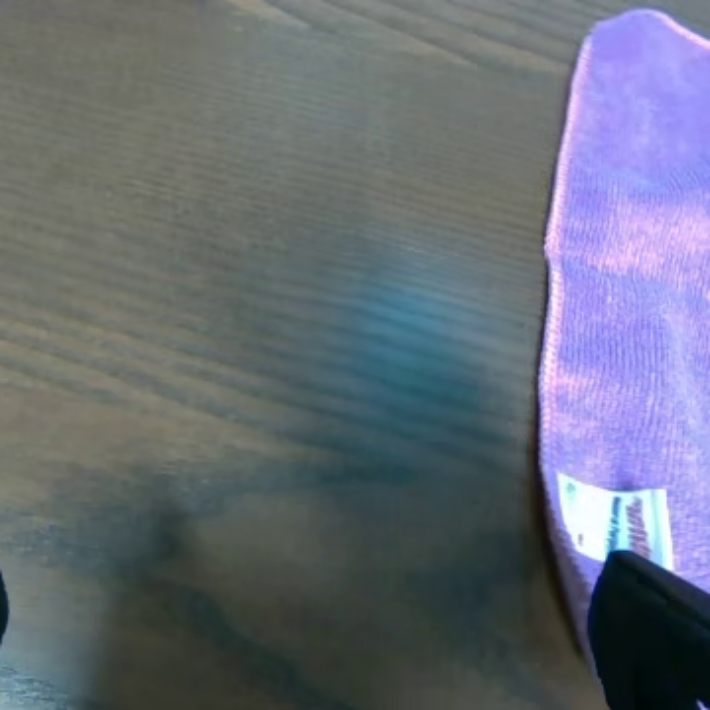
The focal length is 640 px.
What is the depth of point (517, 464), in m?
0.19
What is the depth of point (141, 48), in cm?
25.1
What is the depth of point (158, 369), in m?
0.19
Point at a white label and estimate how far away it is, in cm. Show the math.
Pixel: (614, 521)
Edges: (562, 514), (670, 531)
Apparent size = √((670 − 562)² + (531 − 514)²) = 109 px
True size ≈ 3.3 cm
Depth = focal length × true size / apparent size = 640 × 3.3 / 109 = 19.4 cm
